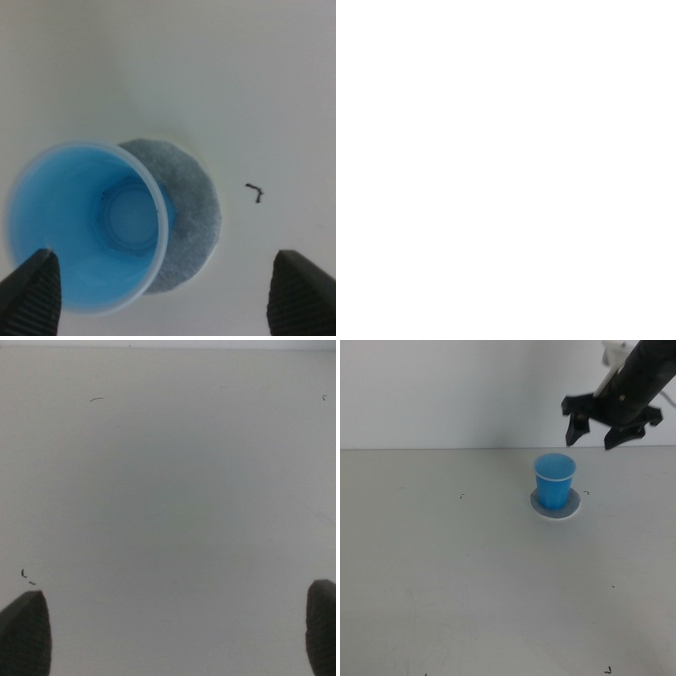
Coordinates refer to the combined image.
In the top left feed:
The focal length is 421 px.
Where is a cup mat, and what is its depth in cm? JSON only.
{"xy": [188, 217], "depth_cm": 25.0}
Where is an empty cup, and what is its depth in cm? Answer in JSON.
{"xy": [88, 224], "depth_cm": 24.9}
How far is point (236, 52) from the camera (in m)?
0.252
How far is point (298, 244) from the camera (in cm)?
23.6
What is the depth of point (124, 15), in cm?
27.1
